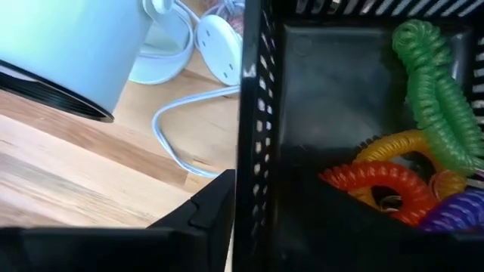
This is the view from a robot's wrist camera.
Quick one: tapping the orange coil at (350, 177) to move it nearer the green coil at (444, 117). right or left side, as seen in the image? left
After the wrist spins the camera 360 degrees about its viewing axis, where does the green coil at (444, 117) appear, right or left? right
To push the orange coil at (350, 177) toward the white cylinder at (71, 40), which side of the orange coil at (350, 177) does my hand go on, left or right, from the camera's view? right
Reading the image from its top edge downward, does the orange coil at (350, 177) come after the white cylinder at (71, 40)? yes
If this picture were rotated 90 degrees clockwise, which of the white cylinder at (71, 40) or the orange coil at (350, 177) would be further left? the orange coil
